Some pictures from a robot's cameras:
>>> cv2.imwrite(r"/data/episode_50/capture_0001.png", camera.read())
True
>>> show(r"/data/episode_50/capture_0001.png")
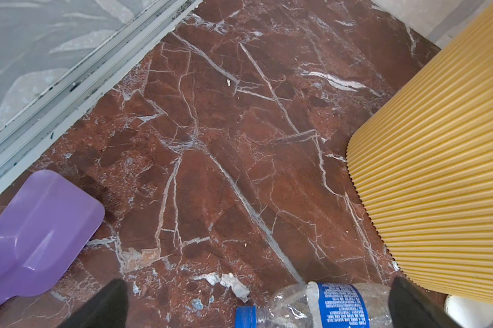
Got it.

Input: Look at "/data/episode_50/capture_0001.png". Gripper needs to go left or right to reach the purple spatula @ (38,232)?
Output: left
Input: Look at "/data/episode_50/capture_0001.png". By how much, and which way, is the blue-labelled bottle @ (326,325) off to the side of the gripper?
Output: right by 2.3 inches
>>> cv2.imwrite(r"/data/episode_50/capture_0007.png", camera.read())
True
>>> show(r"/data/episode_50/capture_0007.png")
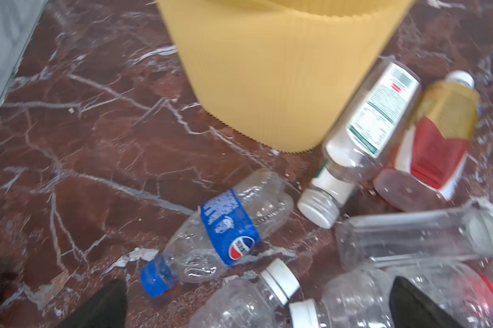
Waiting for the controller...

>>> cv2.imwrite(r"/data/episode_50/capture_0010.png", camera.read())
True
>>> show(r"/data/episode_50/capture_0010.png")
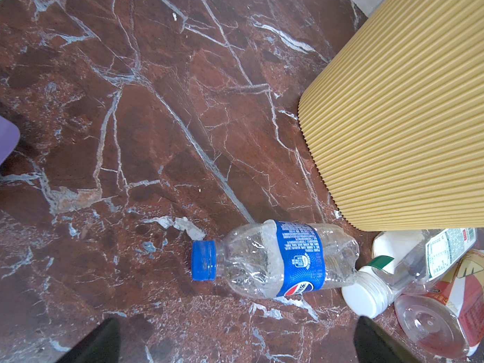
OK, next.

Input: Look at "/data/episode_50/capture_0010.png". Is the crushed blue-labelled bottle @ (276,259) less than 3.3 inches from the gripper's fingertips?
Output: no
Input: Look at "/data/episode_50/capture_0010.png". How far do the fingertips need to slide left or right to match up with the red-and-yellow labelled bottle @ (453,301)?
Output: right by 9.1 inches
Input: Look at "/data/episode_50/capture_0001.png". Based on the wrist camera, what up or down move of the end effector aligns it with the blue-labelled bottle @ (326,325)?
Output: down by 5.4 inches
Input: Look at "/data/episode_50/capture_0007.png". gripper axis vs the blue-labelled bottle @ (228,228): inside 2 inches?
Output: no
